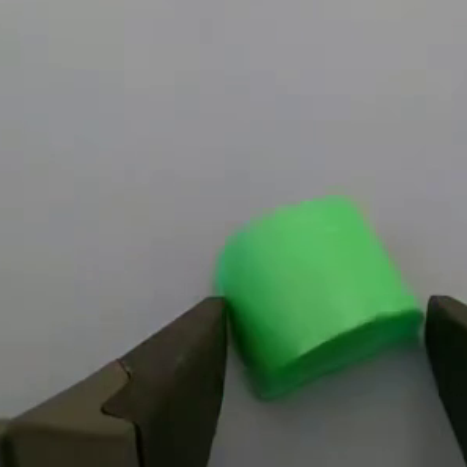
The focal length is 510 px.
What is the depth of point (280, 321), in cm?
9.2
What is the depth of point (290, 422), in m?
0.094
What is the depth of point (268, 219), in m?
0.103
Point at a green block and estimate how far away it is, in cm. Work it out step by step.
Pixel: (315, 290)
Opposite edges: (280, 208), (343, 365)
Apparent size = √((343 − 280)² + (365 − 208)²) = 169 px
Real size ≈ 3.3 cm
Distance = focal length × real size ÷ apparent size = 510 × 3.3 ÷ 169 = 10.0 cm
